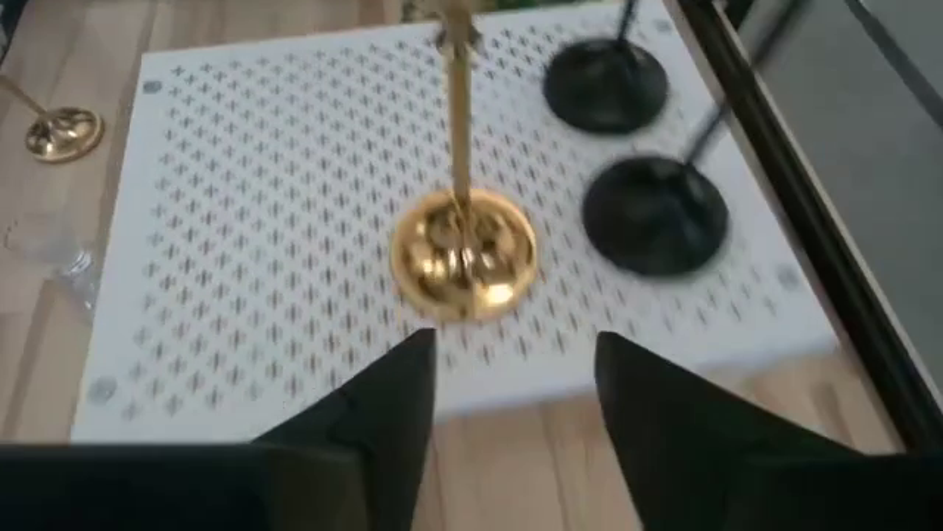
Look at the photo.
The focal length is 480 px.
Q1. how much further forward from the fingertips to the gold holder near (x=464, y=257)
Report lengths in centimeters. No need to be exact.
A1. The gold holder near (x=464, y=257): 9 cm.

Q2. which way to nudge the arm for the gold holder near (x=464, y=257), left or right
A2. Confirmed: left.

